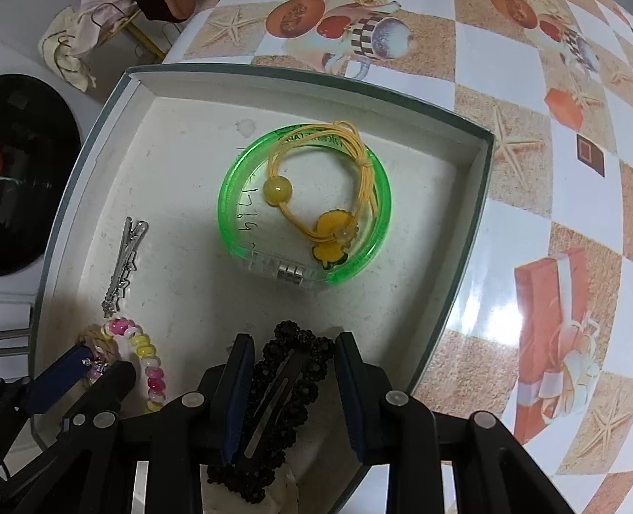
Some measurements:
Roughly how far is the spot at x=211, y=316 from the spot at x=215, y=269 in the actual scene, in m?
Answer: 0.024 metres
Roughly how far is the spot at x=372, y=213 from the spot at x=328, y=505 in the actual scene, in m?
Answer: 0.133 metres
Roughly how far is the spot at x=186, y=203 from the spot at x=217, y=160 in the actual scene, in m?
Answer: 0.029 metres
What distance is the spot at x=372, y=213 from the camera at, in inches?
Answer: 5.0 inches
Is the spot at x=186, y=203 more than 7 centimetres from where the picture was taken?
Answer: yes
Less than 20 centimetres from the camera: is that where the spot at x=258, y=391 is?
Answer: yes
